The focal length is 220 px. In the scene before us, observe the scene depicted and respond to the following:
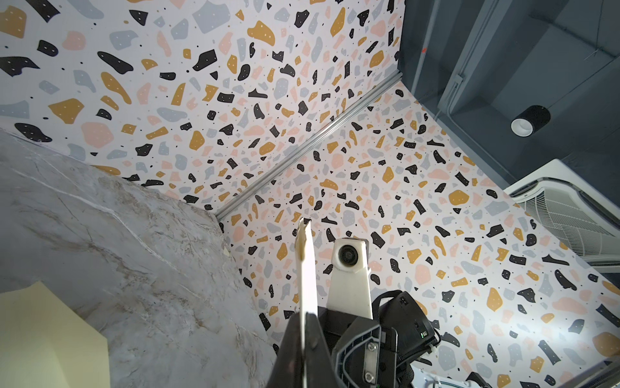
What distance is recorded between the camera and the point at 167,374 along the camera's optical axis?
14.50 inches

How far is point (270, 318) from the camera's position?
79.9 centimetres

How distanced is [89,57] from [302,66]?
0.468 meters

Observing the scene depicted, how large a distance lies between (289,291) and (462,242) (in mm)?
627

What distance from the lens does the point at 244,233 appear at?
2.966ft

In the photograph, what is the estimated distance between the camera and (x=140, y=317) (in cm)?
38.6

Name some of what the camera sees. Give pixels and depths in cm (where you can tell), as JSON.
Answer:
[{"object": "letter", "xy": [307, 275], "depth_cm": 9.5}, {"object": "pale yellow envelope", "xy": [44, 335]}]

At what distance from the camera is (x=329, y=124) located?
0.906 metres

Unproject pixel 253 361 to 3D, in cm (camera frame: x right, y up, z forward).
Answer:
(-14.0, -39.1, 57.9)

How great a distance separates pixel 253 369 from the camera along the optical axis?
56.2 cm

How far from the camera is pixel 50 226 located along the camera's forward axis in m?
0.345

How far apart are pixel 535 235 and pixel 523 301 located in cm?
20.3

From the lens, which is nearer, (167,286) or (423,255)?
(167,286)

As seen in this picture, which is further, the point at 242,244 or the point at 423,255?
the point at 242,244

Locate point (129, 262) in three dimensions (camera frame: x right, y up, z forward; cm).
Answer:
(-34.9, -10.7, 43.0)

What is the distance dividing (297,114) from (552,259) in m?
0.924

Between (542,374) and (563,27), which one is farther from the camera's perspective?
(563,27)

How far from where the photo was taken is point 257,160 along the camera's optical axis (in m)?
0.828
